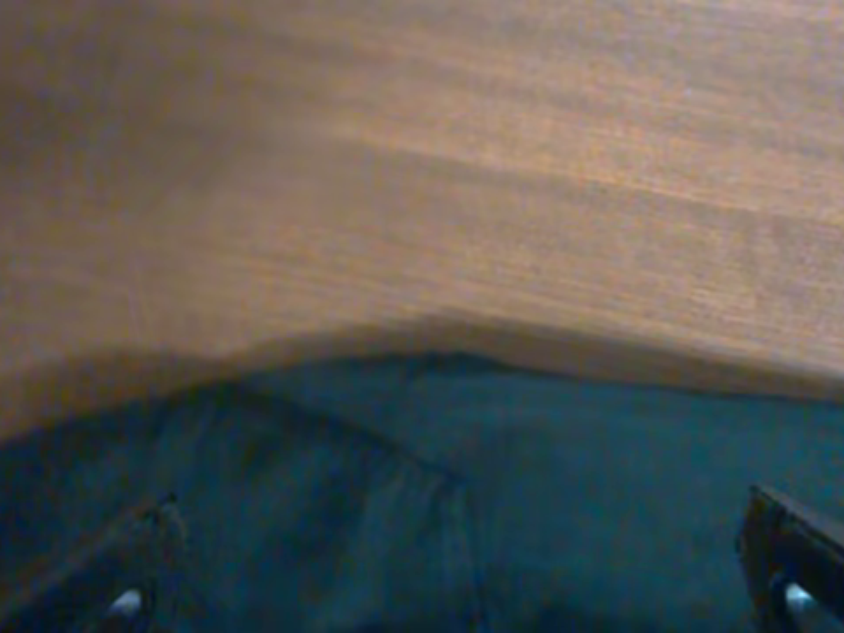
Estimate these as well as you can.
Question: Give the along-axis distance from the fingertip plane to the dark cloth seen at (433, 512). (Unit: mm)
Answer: 127 mm

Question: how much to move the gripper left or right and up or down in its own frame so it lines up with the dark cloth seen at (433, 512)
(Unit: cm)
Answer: left: 1.5 cm, then down: 12.5 cm

